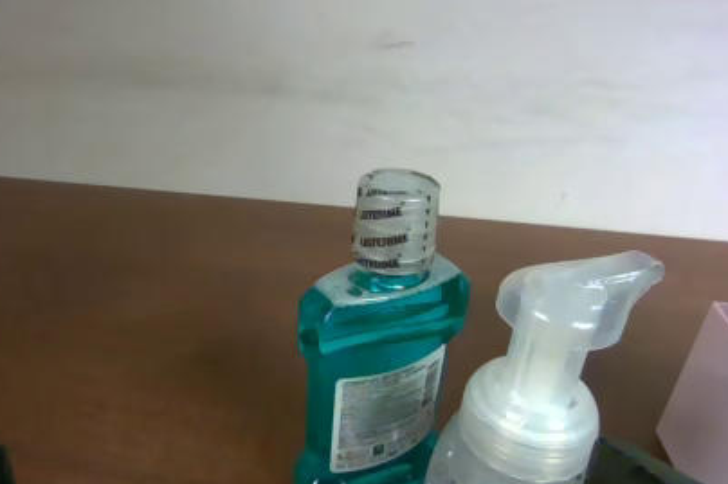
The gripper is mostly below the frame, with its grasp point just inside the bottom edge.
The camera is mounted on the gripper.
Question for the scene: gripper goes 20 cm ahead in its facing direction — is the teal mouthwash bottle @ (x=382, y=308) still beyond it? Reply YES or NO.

NO

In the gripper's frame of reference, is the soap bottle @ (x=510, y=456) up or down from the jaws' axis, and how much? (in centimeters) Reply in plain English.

The up/down move of the end effector in its own frame that lines it up with the soap bottle @ (x=510, y=456) is 5.5 cm down.

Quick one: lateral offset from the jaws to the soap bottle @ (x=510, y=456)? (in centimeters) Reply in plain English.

Taken left-right from the claw, the soap bottle @ (x=510, y=456) is located 6.1 cm right.

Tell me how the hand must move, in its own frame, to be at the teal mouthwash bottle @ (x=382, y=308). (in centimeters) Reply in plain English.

The TCP reaches the teal mouthwash bottle @ (x=382, y=308) after a tool-frame translation of 3.0 cm right, 4.2 cm down and 12.5 cm forward.

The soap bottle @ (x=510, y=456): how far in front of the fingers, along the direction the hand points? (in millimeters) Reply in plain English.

The forward distance from the fingertips along the gripper's pointing direction to the soap bottle @ (x=510, y=456) is 60 mm.

